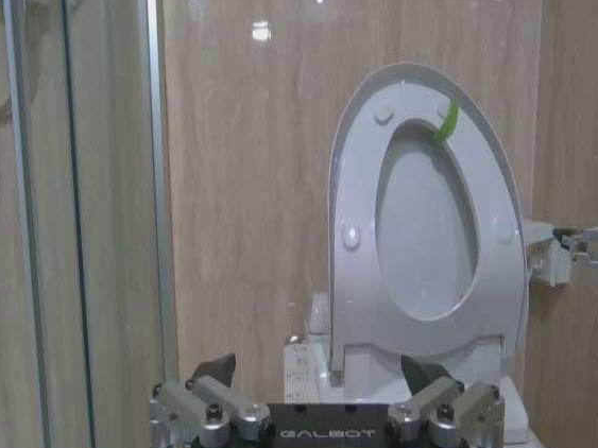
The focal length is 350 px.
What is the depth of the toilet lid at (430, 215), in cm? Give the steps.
Actual size ≈ 37.5 cm
Edges: (329, 218), (519, 213)
Size in pixels = √((519 − 329)² + (218 − 213)²) = 190 px
Depth = focal length × actual size / size in pixels = 350 × 37.5 / 190 = 69.1 cm
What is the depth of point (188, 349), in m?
0.975
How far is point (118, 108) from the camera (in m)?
0.832
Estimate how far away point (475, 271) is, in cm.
71.3
